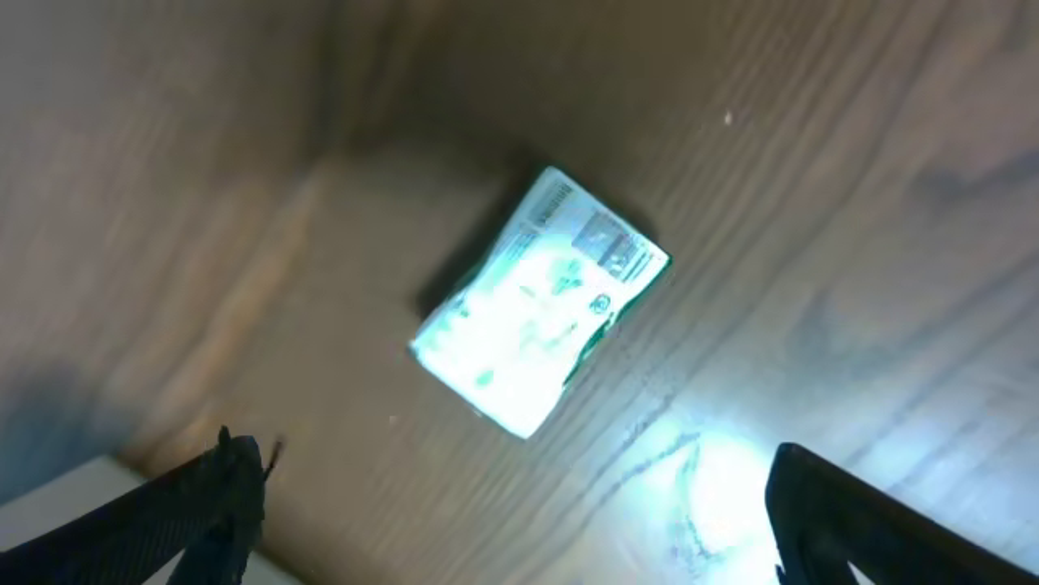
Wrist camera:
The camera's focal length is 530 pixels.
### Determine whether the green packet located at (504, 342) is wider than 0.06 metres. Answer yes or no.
No.

